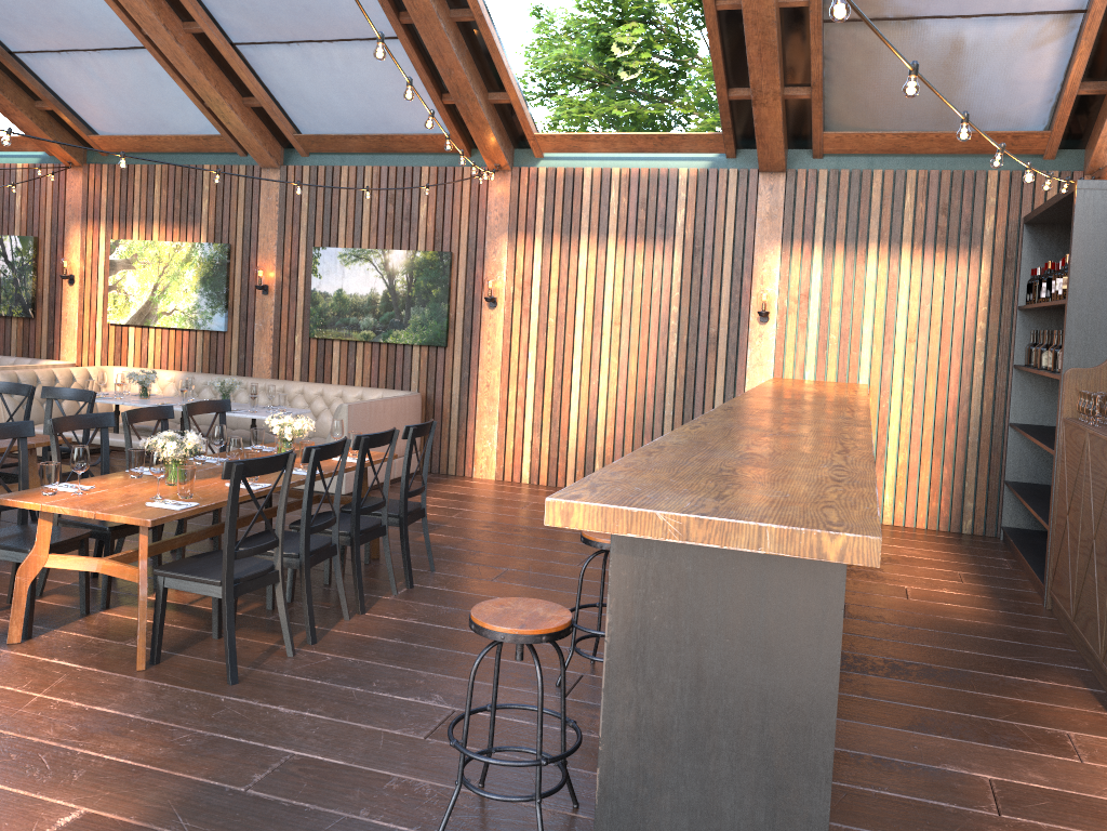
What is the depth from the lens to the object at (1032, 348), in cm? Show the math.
Edge pixels: (1034, 329), (1032, 367)
Actual size parallel to the image plane ~ 32.3 cm
Apparent size = sqrt((1034 - 1032)**2 + (367 - 329)**2) = 38 px
Focal length ~ 960 px
Distance = focal length * actual size / apparent size = 960 * 32.3 / 38 = 816.0 cm
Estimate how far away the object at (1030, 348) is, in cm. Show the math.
Edge pixels: (1032, 330), (1029, 366)
Actual size parallel to the image plane ~ 31.3 cm
Apparent size = sqrt((1032 - 1029)**2 + (366 - 330)**2) = 36 px
Distance = focal length * actual size / apparent size = 960 * 31.3 / 36 = 834.7 cm
